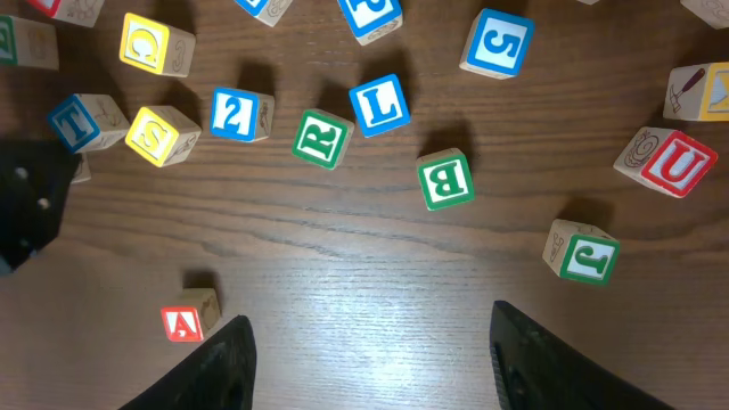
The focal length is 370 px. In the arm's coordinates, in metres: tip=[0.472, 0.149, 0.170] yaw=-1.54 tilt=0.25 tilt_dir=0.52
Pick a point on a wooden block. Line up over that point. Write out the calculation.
Wooden block: at (581, 249)
Where the gripper would land: (391, 200)
Offset right in the image ≈ 0.120 m
Offset up in the image ≈ -0.022 m
Image right, in the arm's axes = (cos(yaw), sin(yaw)) = (cos(-1.54), sin(-1.54)) = (0.031, -1.000)
Image up, in the arm's axes = (-sin(yaw), cos(yaw)) = (1.000, 0.031)
Move = offset right · image right + offset up · image up = 0.120 · (0.031, -1.000) + (-0.022) · (1.000, 0.031) = (-0.018, -0.121) m
New position = tip + move = (0.472, 0.149) + (-0.018, -0.121) = (0.454, 0.028) m
Length of the move = √((-0.018)² + (-0.121)²) = 0.122 m
Lined up to begin with (within 0.02 m)? 0.122 ≥ 0.02, so no
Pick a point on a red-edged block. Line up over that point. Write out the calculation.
Red-edged block: at (681, 161)
Where the gripper would land: (391, 200)
Offset right in the image ≈ 0.166 m
Offset up in the image ≈ 0.034 m
Image right, in the arm's axes = (cos(yaw), sin(yaw)) = (cos(-1.54), sin(-1.54)) = (0.031, -1.000)
Image up, in the arm's axes = (-sin(yaw), cos(yaw)) = (1.000, 0.031)
Move = offset right · image right + offset up · image up = 0.166 · (0.031, -1.000) + 0.034 · (1.000, 0.031) = (0.039, -0.165) m
New position = tip + move = (0.472, 0.149) + (0.039, -0.165) = (0.511, -0.016) m
Length of the move = √(0.039² + (-0.165)²) = 0.170 m
Lined up to begin with (within 0.02 m)? 0.170 ≥ 0.02, so no
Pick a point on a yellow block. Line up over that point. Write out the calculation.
Yellow block: at (145, 35)
Where the gripper would land: (391, 200)
Offset right in the image ≈ -0.151 m
Offset up in the image ≈ 0.108 m
Image right, in the arm's axes = (cos(yaw), sin(yaw)) = (cos(-1.54), sin(-1.54)) = (0.031, -1.000)
Image up, in the arm's axes = (-sin(yaw), cos(yaw)) = (1.000, 0.031)
Move = offset right · image right + offset up · image up = -0.151 · (0.031, -1.000) + 0.108 · (1.000, 0.031) = (0.103, 0.154) m
New position = tip + move = (0.472, 0.149) + (0.103, 0.154) = (0.575, 0.303) m
Length of the move = √(0.103² + 0.154²) = 0.185 m
Lined up to begin with (within 0.02 m)? 0.185 ≥ 0.02, so no
